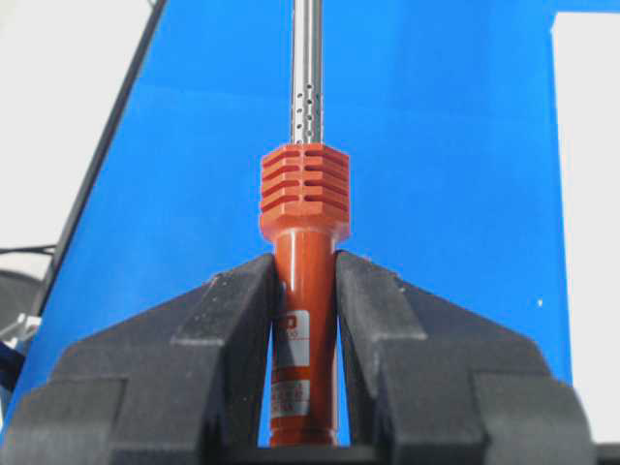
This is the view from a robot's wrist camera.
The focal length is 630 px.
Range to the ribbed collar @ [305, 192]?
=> Estimated at 15 cm.
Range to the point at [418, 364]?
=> Estimated at 8 cm.
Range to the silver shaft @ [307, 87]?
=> Estimated at 16 cm.
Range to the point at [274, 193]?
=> Estimated at 16 cm.
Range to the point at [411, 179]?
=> Estimated at 36 cm.
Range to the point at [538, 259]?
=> Estimated at 33 cm.
